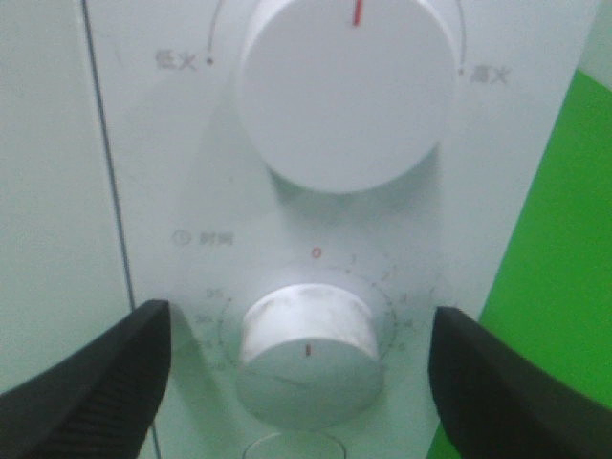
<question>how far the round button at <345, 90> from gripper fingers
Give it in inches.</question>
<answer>2.6in</answer>
